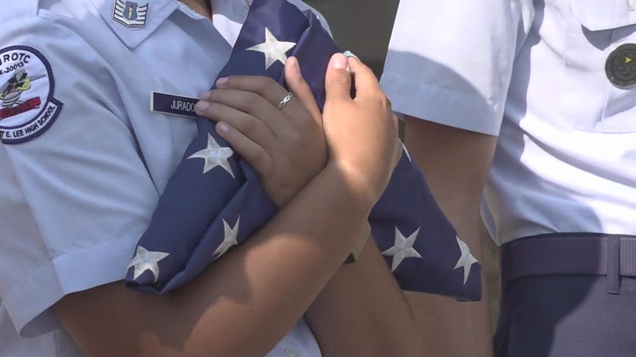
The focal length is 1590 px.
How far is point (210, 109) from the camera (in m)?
1.499
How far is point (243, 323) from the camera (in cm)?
145.8
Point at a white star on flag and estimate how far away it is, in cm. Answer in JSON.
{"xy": [273, 49], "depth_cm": 155.7}
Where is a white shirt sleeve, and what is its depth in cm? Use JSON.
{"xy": [43, 178], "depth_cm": 145.4}
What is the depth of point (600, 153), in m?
1.740
